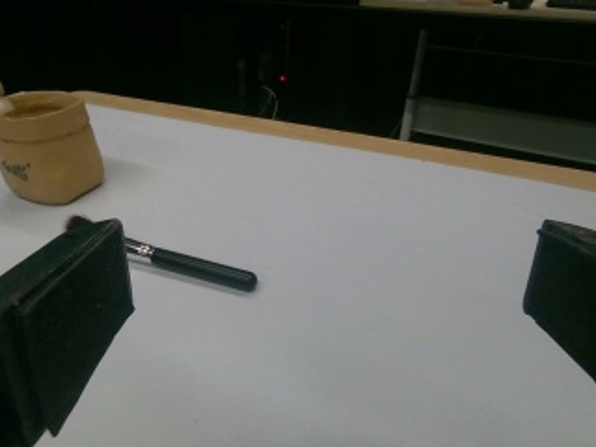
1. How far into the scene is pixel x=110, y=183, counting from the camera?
about 375 millimetres
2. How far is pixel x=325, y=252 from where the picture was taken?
about 290 millimetres
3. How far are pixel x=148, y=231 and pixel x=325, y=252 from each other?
about 136 millimetres
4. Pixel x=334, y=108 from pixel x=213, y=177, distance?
about 1453 millimetres
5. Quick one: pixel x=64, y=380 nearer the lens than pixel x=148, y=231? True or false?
true
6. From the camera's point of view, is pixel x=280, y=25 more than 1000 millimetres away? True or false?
true
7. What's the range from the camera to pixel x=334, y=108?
about 1744 millimetres
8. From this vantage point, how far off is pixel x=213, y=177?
about 383 millimetres
